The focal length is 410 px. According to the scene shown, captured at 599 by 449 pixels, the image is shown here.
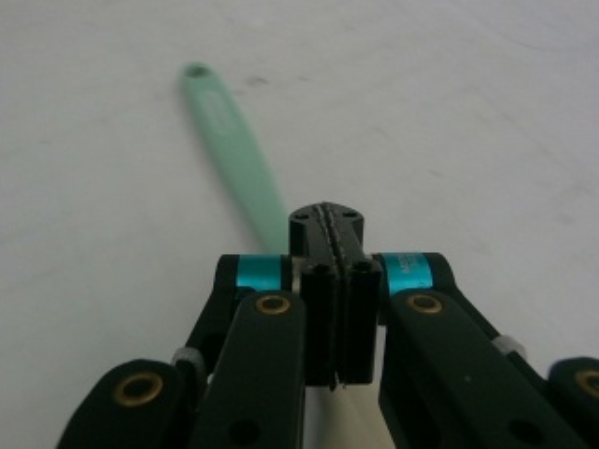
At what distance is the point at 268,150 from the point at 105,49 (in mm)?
97

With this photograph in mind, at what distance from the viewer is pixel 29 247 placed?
130 mm

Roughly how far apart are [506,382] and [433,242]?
0.281 feet

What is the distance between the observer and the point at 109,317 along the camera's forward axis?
120 millimetres

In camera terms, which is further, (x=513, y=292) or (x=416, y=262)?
(x=513, y=292)

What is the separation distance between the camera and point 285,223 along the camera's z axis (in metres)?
0.14

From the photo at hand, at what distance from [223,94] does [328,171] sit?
5.8cm

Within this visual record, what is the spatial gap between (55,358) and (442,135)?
152 mm

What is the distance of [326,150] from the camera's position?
0.503 ft

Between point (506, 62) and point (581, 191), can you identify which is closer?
point (581, 191)

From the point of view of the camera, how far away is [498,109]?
0.17m

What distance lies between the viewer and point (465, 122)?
16.2cm

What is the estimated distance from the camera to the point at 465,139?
158 millimetres

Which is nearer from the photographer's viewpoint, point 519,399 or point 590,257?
point 519,399

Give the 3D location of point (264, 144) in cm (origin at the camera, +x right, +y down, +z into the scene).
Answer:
(-1.3, -3.0, 15.4)

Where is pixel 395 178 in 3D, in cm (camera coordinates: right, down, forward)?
(3.4, -1.6, 14.8)

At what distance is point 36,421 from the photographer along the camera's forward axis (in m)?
0.10

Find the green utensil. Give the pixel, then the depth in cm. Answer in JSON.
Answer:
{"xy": [234, 159], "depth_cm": 15.0}
